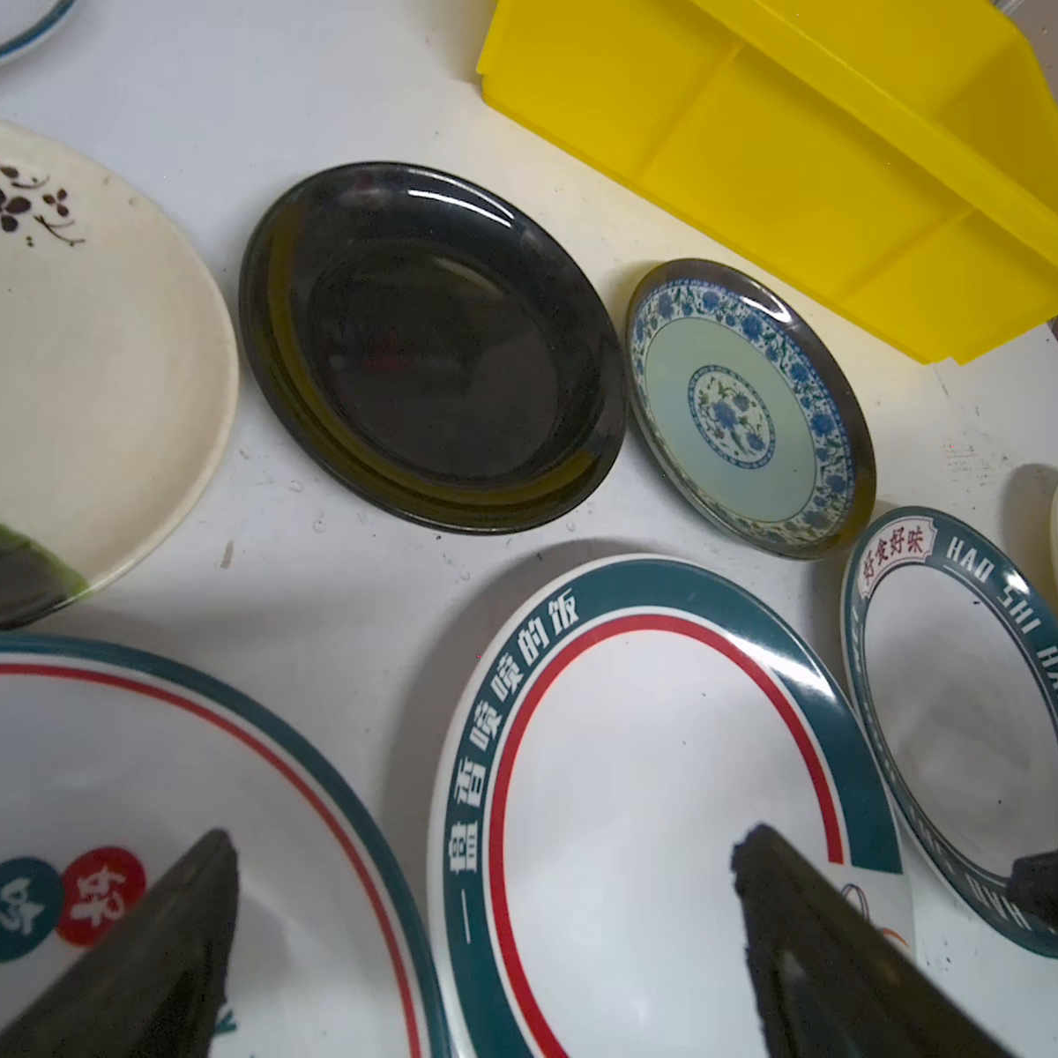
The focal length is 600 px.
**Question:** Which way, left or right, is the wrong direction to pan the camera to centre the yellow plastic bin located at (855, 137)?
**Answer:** left

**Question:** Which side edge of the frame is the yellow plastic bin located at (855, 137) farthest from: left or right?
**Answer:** left

